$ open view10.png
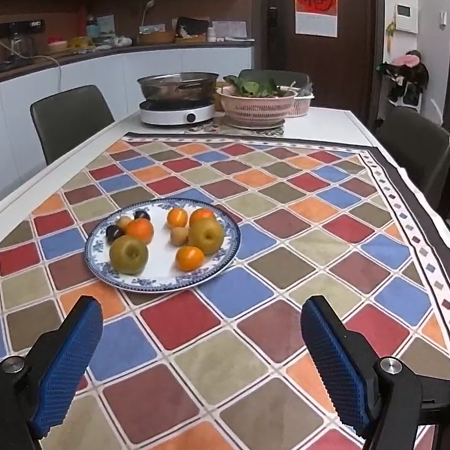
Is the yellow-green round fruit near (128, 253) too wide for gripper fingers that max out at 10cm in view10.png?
No
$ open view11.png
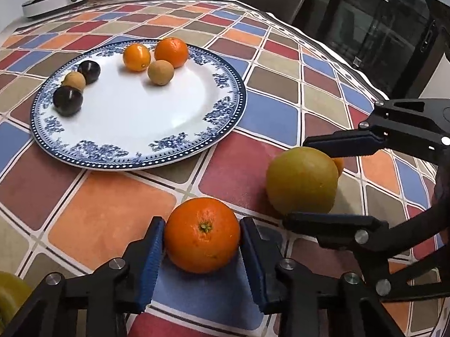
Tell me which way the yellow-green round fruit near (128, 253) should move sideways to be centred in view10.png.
Right
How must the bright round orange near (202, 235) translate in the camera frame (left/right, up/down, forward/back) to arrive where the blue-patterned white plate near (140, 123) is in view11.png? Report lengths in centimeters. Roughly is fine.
Left 5cm, then up 7cm, then forward 8cm
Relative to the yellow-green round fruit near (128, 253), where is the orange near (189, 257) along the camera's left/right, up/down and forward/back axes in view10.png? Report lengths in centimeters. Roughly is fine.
Right 7cm, then down 1cm, then forward 1cm
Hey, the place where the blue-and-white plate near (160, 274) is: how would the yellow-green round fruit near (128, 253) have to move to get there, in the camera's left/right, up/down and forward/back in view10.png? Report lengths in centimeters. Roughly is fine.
Right 4cm, then down 3cm, then forward 1cm
